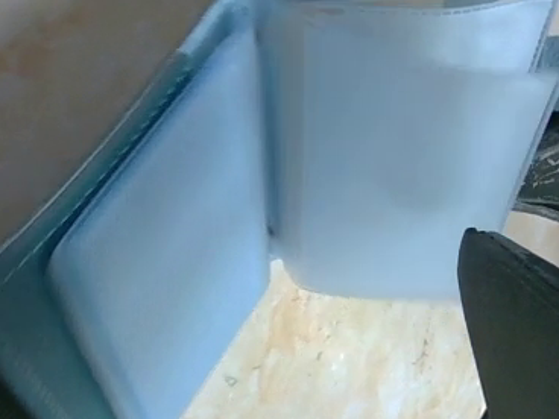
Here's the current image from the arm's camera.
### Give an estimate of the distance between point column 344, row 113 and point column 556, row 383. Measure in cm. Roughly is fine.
7 cm.

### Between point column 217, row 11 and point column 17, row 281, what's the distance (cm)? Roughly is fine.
6 cm.

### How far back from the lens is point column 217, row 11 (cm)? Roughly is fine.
13 cm.

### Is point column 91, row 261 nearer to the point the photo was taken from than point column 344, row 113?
Yes.

